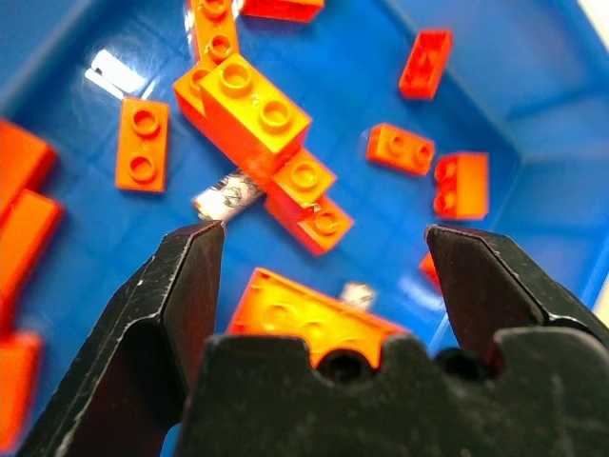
Question: For a 3cm opening, is the orange brick @ [145, 119] narrow enough?
[a] No [b] Yes
Answer: b

Question: What is the Euclidean distance between the battery @ [235, 190] and the orange brick @ [145, 119]?
[a] 18.9cm [b] 8.9cm [c] 40.0cm [d] 4.2cm
Answer: d

Question: What's the actual width across the battery @ [235, 190]?
Answer: 1.4cm

Question: How far from the camera would you say the battery @ [235, 190] is?
[a] 14.9cm [b] 44.5cm [c] 25.7cm [d] 77.0cm
Answer: a

Question: How far does the orange brick @ [145, 119] lie from the point of view of this shot?
[a] 7.5cm [b] 2.2cm [c] 13.8cm [d] 4.1cm
Answer: c

Question: Quick question, how long is the battery @ [235, 190]?
[a] 2.5cm [b] 0.5cm [c] 1.4cm [d] 0.8cm
Answer: a

Question: What's the physical length of the orange brick @ [145, 119]?
[a] 3.3cm [b] 1.6cm
Answer: a

